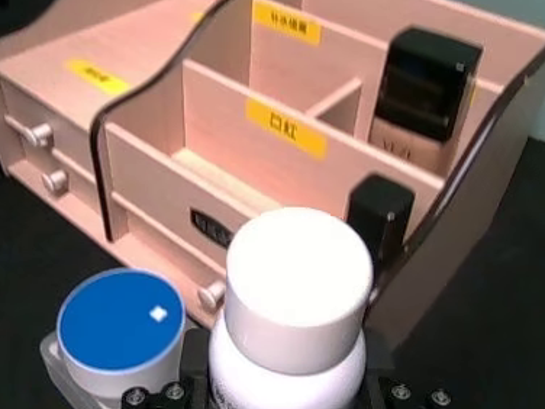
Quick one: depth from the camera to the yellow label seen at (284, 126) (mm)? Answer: Somewhere near 283 millimeters.
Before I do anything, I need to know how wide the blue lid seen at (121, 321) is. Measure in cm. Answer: Around 5.2 centimeters across.
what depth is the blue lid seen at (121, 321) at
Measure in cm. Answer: Looks like 24.2 centimeters.
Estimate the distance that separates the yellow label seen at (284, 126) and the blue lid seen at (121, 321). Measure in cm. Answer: It's about 11.9 centimeters.
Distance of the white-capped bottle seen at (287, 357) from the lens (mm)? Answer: Roughly 126 millimeters from the viewpoint.
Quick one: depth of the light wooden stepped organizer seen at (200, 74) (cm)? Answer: Approximately 30.9 centimeters.
